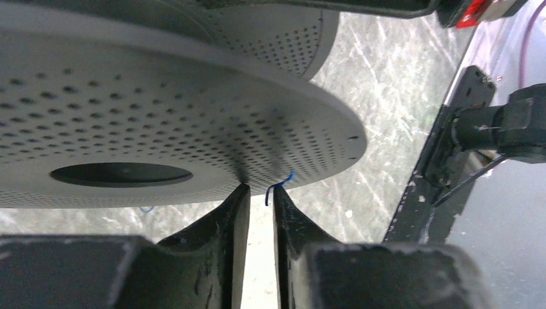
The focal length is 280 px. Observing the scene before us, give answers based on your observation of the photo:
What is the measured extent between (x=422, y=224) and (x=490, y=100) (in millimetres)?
239

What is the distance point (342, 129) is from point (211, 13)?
0.073 metres

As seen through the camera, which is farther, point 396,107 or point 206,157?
point 396,107

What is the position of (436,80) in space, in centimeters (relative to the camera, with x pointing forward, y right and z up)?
(42.0, 25.1, 11.5)

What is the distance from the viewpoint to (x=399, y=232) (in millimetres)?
408

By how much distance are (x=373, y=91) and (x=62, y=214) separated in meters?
0.386

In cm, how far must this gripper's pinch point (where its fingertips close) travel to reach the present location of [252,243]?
20.1

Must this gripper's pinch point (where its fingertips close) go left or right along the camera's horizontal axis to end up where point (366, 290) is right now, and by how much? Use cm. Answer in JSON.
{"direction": "right", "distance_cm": 1.6}

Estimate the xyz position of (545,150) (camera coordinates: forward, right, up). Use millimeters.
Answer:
(310, 307, 7)

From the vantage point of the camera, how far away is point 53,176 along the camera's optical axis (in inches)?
3.46

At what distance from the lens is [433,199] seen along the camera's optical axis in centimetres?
42.8

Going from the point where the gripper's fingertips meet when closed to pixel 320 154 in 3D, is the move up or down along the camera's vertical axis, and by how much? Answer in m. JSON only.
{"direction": "up", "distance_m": 0.018}

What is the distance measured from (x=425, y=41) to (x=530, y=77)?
0.252m

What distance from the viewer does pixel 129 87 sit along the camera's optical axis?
4.3cm

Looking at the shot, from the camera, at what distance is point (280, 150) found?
0.084 m

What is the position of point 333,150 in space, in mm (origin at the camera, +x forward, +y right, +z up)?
(95, 21, 2)

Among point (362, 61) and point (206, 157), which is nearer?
point (206, 157)

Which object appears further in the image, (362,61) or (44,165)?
(362,61)

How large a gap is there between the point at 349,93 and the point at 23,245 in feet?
1.212

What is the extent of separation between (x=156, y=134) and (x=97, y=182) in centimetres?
7.0

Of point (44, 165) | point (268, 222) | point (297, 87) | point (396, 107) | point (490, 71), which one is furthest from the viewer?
point (490, 71)

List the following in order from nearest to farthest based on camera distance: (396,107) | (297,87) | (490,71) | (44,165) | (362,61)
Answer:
1. (297,87)
2. (44,165)
3. (362,61)
4. (396,107)
5. (490,71)

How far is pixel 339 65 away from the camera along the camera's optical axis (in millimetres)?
358

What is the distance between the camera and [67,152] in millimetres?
66

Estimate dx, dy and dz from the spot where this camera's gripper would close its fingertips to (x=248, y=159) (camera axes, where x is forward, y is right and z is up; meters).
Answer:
(-0.060, -0.001, 0.016)

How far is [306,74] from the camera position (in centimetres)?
16.0

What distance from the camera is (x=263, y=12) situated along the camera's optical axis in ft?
0.371
